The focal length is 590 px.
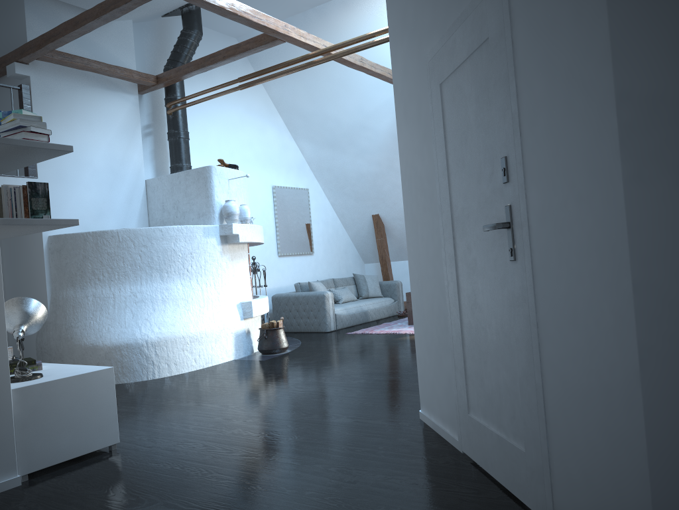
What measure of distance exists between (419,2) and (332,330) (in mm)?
6243

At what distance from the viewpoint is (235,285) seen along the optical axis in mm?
7117

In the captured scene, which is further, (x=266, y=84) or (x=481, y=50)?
(x=266, y=84)

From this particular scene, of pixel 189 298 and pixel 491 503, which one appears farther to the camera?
pixel 189 298

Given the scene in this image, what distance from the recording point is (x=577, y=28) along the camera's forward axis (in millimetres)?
1727

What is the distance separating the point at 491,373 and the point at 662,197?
4.17 ft

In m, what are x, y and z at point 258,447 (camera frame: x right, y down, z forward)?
(-0.47, 1.12, 3.42)

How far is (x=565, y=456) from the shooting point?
2000 millimetres

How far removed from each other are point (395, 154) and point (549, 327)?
8.07 m

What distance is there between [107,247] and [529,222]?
17.4 feet

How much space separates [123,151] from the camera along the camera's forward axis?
7381 millimetres

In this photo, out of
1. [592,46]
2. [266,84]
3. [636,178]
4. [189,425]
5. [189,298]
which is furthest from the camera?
[266,84]

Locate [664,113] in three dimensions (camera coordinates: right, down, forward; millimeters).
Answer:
(840, -365, 1518)

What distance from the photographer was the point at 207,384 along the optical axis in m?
5.48

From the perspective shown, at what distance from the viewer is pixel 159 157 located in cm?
806

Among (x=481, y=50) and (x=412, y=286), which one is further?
(x=412, y=286)

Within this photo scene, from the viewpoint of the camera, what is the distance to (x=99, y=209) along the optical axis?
23.1 feet

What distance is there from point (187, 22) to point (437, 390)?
6412mm

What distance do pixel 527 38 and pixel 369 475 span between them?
2.04 metres

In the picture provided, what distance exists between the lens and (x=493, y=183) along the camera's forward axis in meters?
2.41

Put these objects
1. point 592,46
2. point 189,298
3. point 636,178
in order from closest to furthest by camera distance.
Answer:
point 636,178 < point 592,46 < point 189,298

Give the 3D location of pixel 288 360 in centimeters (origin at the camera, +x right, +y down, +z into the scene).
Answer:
(-56, 116, 651)

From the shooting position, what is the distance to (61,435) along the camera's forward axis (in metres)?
3.35
